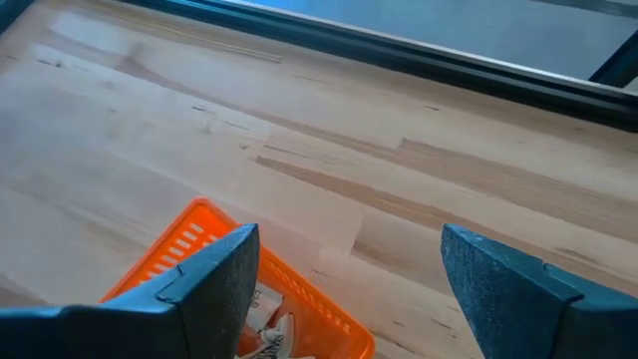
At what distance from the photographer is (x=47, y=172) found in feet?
1.058

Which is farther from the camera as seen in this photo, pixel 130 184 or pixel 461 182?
pixel 130 184

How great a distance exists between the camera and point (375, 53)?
1.047ft

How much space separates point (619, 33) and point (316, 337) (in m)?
0.427

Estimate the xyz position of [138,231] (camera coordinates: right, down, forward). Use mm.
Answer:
(-164, 45, 285)

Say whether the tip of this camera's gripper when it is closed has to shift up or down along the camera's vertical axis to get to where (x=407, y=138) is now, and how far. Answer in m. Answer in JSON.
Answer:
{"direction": "up", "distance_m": 0.057}

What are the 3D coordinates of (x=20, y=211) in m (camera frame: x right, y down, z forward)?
(-0.290, 0.029, 0.308)

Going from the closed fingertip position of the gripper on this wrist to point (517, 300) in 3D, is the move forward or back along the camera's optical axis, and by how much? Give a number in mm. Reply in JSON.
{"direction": "back", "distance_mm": 38}

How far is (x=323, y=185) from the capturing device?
0.927 feet

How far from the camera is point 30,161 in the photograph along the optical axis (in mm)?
330

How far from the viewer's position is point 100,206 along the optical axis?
11.78 inches

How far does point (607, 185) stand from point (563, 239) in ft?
0.197

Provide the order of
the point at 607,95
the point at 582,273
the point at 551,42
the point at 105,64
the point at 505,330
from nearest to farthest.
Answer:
1. the point at 505,330
2. the point at 582,273
3. the point at 607,95
4. the point at 551,42
5. the point at 105,64

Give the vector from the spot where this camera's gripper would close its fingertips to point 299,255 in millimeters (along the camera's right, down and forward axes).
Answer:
(-29, 42, 152)

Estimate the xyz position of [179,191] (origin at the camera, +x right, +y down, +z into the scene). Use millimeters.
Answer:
(-131, 10, 296)

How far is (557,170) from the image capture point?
263mm

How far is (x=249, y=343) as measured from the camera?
0.236 m

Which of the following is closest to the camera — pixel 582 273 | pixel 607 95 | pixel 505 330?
pixel 505 330

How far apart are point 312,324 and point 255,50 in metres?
0.281

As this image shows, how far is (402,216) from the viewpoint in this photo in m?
0.264

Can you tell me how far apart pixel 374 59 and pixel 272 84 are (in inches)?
4.17

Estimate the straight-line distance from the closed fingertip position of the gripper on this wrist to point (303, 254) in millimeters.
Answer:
160

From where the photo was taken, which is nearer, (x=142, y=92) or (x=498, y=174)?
(x=498, y=174)

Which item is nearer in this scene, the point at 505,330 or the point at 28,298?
the point at 505,330

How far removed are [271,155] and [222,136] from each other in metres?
0.055

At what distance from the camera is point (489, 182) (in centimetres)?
26.6

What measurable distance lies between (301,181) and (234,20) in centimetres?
21.5
